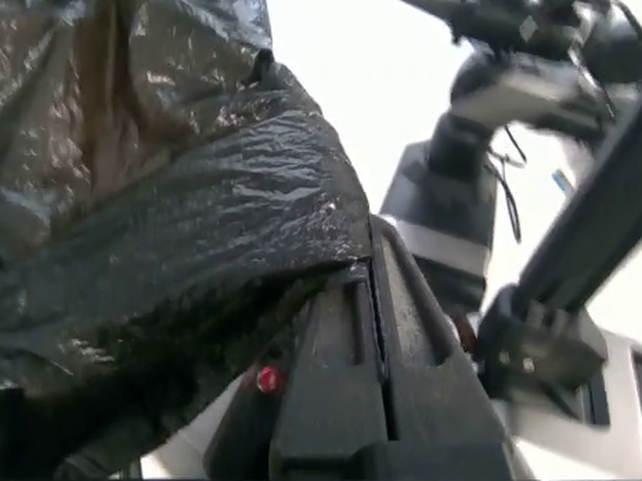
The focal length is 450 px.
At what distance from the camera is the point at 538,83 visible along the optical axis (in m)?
0.521

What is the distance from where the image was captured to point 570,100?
0.517 m

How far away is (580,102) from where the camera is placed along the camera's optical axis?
517 mm

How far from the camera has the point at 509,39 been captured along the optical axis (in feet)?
1.698

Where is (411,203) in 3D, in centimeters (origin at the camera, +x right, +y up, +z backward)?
(11.8, 4.8, -59.4)

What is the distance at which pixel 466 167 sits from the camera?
2.000ft

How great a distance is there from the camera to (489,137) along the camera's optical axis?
0.567 meters

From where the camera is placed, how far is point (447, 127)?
57.3 centimetres

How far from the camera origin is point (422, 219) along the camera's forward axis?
0.573 m

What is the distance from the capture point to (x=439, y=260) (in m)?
0.533
